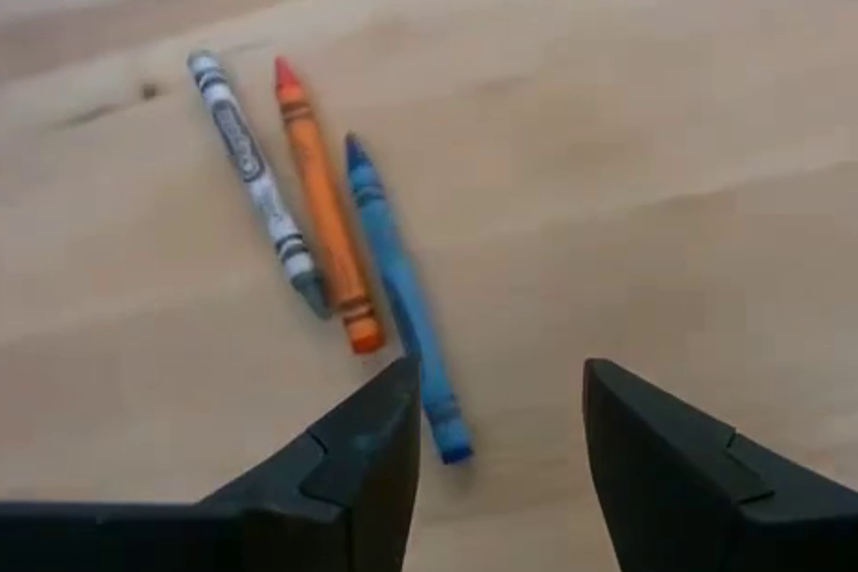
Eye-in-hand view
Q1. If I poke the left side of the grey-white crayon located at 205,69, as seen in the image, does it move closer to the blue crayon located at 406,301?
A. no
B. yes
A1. B

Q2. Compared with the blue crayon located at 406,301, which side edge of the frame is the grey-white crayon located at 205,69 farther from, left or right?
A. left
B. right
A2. B

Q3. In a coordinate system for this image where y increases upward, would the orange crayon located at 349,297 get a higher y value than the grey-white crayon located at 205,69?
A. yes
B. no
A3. B

